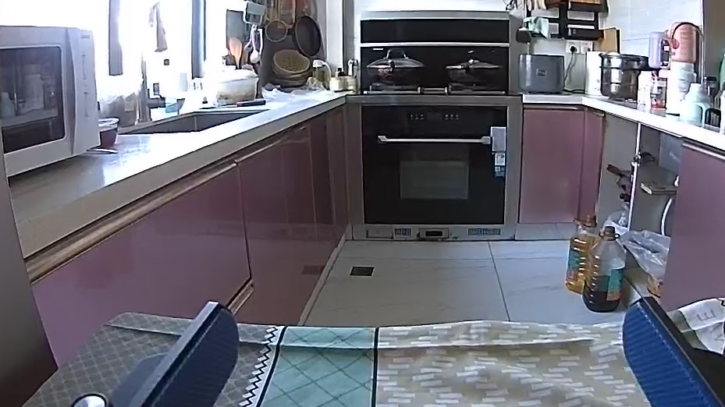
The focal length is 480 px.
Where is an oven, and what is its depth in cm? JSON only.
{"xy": [440, 162], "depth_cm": 251.0}
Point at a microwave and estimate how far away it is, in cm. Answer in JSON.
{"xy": [45, 67], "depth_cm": 62.0}
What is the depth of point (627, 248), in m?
1.756
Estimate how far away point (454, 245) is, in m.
2.538
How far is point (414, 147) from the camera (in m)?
2.489
